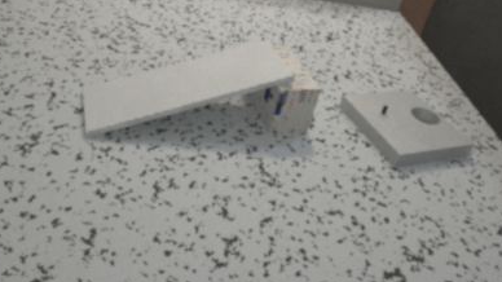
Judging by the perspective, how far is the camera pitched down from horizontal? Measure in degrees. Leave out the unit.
37
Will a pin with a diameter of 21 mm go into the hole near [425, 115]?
Yes
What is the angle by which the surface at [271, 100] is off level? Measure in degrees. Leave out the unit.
89
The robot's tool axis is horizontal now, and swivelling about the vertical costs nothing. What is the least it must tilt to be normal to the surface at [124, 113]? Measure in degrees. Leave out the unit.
73
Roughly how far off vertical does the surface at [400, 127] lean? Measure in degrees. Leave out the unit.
90
